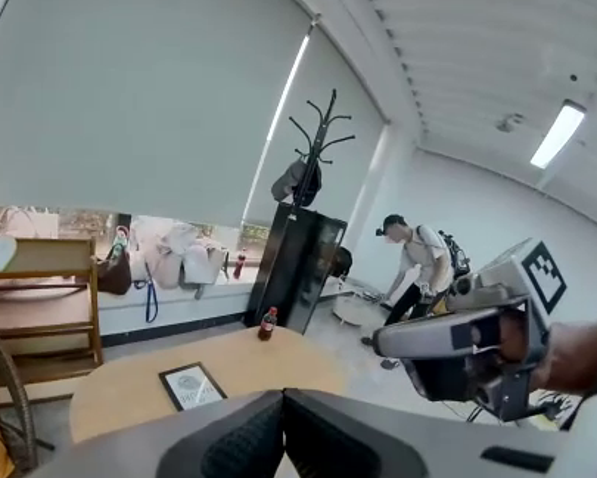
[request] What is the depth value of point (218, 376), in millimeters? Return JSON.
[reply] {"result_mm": 618}
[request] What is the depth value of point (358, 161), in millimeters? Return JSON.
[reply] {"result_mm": 2682}
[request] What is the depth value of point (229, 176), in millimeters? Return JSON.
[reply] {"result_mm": 1499}
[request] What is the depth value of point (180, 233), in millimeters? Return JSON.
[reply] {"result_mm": 1193}
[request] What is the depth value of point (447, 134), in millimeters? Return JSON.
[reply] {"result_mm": 3014}
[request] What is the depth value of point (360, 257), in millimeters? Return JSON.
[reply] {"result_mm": 3142}
